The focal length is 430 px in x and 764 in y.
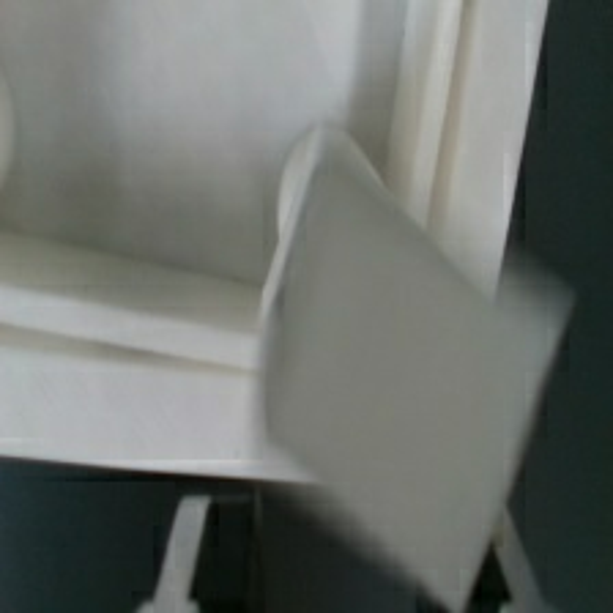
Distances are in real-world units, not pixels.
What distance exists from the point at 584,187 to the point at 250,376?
0.434 feet

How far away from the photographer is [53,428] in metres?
0.127

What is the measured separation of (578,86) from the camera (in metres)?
0.156

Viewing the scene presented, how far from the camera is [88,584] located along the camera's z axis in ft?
0.563

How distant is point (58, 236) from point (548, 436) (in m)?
0.195

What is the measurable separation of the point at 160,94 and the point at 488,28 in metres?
0.098

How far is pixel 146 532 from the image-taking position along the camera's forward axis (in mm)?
170

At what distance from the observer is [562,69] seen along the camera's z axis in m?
0.154

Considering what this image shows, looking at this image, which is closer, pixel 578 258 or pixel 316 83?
pixel 316 83

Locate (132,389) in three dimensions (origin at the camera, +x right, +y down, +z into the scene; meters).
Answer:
(-0.053, 0.015, 0.128)

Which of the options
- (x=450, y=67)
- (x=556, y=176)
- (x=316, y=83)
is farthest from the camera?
(x=556, y=176)

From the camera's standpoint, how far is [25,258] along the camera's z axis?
13.1 centimetres

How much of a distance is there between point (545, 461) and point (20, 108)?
21.3cm

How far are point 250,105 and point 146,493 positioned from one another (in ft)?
0.304

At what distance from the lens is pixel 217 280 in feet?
0.491

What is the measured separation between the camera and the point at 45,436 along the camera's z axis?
5.02 inches

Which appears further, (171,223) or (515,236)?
(515,236)

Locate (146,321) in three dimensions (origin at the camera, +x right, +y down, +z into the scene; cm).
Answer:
(-4.7, 0.3, 12.5)

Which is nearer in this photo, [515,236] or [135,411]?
[135,411]

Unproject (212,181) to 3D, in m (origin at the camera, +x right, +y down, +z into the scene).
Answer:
(-0.033, -0.022, 0.143)

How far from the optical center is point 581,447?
0.628ft

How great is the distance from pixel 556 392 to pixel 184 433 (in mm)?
151

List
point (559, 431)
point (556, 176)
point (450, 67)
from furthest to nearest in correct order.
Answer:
point (559, 431) → point (556, 176) → point (450, 67)
